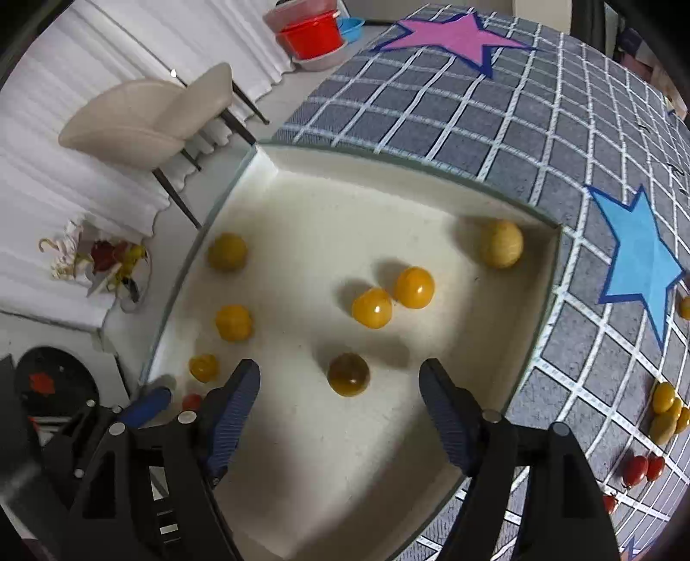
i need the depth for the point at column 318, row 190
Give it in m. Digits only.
0.182
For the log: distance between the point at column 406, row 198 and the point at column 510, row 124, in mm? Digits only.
120
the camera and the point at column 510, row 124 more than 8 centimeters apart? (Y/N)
Y
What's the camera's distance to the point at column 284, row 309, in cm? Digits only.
16.7
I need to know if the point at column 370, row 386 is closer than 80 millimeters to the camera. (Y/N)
N
